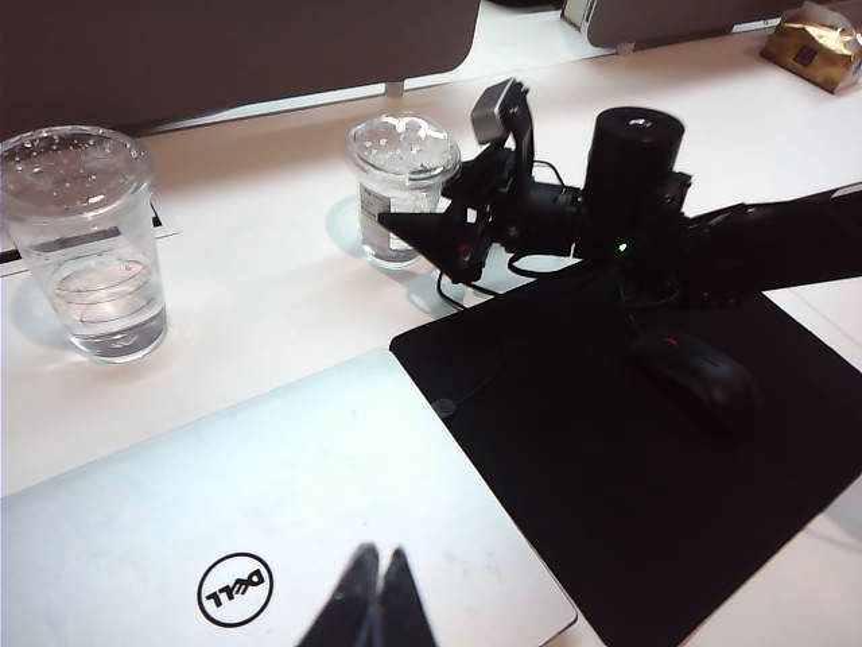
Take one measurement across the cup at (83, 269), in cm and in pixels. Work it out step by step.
Physical size ≈ 16.0 cm
Endpoints: (69, 125), (92, 357)
Size in the image = sqrt((92 - 69)^2 + (357 - 125)^2) = 233 px
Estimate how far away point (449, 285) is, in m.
0.556
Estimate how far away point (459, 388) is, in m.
0.475
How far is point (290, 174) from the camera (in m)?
0.628
